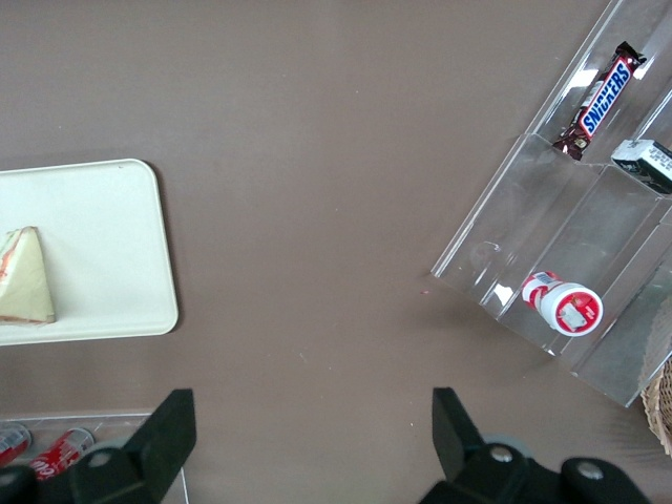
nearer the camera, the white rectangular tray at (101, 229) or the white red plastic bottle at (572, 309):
The white red plastic bottle.
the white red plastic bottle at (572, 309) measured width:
4.5 centimetres.
